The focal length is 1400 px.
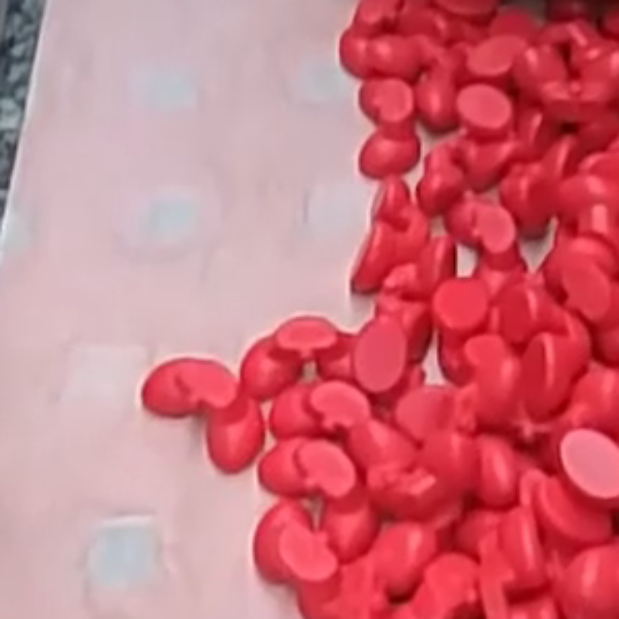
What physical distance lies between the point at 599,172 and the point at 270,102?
0.098 metres

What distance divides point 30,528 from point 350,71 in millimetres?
150

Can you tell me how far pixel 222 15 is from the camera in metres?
0.396

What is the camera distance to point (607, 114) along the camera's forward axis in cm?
35.6

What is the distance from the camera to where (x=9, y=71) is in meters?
0.398

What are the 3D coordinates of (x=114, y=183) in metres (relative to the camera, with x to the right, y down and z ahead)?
(-0.050, -0.033, 0.369)

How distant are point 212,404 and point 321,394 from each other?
25 mm

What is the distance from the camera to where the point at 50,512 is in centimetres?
32.2

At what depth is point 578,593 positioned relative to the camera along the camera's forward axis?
27.6 cm

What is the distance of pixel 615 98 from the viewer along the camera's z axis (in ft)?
1.165

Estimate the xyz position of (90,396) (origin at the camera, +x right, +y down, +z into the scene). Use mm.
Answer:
(-51, 20, 338)

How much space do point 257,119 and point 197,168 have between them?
22mm

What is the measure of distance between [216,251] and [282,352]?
1.60 inches

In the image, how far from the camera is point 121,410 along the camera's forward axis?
336mm

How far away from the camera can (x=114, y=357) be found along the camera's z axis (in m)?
0.343

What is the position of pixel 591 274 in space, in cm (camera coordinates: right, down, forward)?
(6.4, -0.8, 31.5)

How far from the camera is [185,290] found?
352 mm
